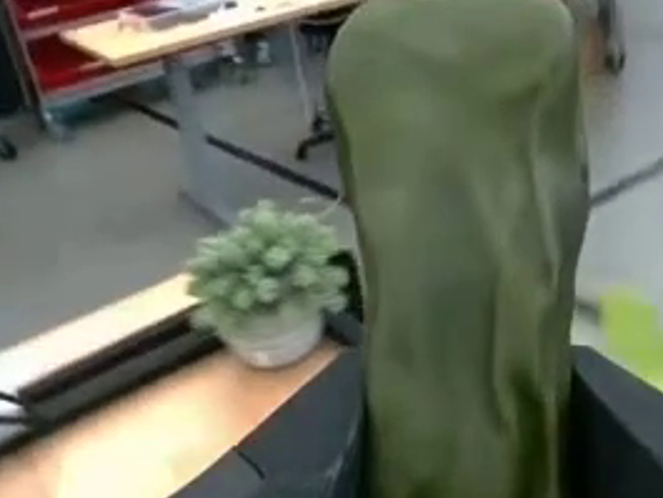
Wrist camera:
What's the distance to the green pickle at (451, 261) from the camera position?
about 0.091 meters

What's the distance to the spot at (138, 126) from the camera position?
about 4.276 meters

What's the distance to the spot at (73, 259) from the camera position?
about 3.009 meters

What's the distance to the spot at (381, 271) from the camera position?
about 0.092 meters

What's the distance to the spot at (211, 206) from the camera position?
about 3.092 meters

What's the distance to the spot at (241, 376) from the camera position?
about 0.775 meters

